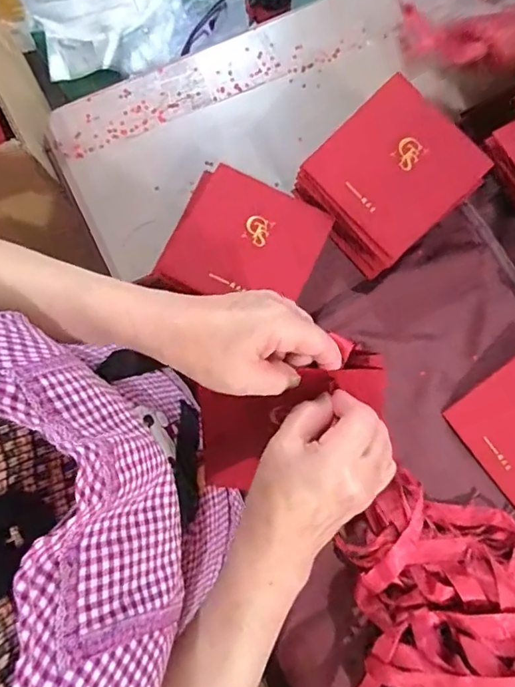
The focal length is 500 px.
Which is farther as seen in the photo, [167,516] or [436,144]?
[436,144]

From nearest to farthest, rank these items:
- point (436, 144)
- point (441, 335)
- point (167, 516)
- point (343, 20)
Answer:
1. point (167, 516)
2. point (436, 144)
3. point (441, 335)
4. point (343, 20)

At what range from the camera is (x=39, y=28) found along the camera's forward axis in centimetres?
87.0

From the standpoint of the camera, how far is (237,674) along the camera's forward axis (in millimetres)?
308

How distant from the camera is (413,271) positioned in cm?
55.9

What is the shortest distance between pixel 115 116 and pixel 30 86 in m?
0.284

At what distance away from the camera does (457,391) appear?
548 millimetres

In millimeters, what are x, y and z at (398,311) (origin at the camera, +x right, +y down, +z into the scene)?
(162, -38, 562)

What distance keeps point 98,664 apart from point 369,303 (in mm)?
432

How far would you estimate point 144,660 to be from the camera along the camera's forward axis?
0.253 meters

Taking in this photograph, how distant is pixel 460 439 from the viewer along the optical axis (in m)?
0.541

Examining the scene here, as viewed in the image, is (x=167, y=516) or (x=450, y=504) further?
(x=450, y=504)

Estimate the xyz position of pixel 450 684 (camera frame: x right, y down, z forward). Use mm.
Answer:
(172, 302, 443)

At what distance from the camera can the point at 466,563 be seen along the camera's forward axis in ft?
1.606

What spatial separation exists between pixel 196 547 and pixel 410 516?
0.739ft

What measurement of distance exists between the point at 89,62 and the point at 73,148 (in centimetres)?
39.2

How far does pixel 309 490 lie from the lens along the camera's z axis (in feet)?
0.991

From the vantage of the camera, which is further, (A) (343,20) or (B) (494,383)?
(A) (343,20)

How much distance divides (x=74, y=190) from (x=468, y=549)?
0.588m

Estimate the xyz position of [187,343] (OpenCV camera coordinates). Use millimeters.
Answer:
(-43, -1, 312)

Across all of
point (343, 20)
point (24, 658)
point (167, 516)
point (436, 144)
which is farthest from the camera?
point (343, 20)

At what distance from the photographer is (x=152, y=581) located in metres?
0.274

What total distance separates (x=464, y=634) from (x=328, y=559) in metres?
0.142
